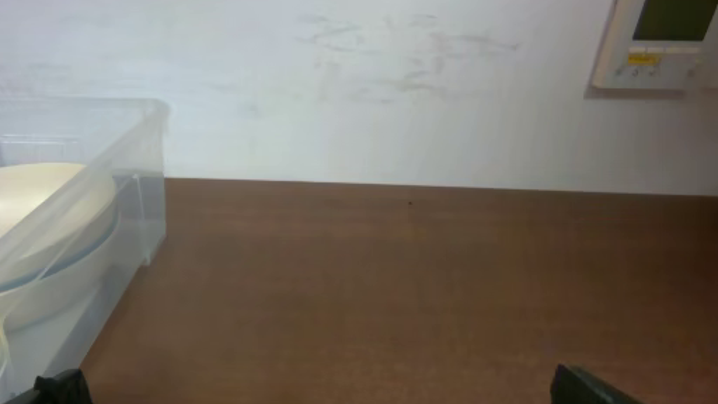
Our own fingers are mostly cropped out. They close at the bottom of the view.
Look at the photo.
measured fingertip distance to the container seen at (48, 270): 10.3 inches.
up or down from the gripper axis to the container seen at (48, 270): Down.
